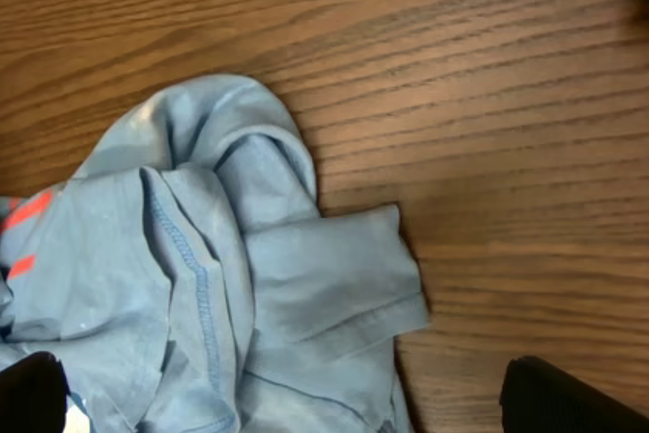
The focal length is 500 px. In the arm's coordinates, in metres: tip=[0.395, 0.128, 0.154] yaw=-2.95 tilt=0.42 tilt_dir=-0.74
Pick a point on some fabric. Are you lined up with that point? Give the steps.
Fabric: at (217, 305)
Where the gripper would land: (364, 244)
Offset right in the image ≈ -0.066 m
Offset up in the image ≈ -0.029 m
Image right, in the arm's axes = (cos(yaw), sin(yaw)) = (cos(-2.95), sin(-2.95)) = (-0.982, -0.190)
Image up, in the arm's axes = (-sin(yaw), cos(yaw)) = (0.190, -0.982)
Move = offset right * image right + offset up * image up = -0.066 * (-0.982, -0.190) + (-0.029) * (0.190, -0.982) = (0.059, 0.041) m
Goal = tip + move = (0.395, 0.128) + (0.059, 0.041) = (0.454, 0.169) m
Distance to move = sqrt(0.059^2 + 0.041^2) = 0.072 m
Lined up (within 0.02 m)? 0.072 >= 0.02, so no
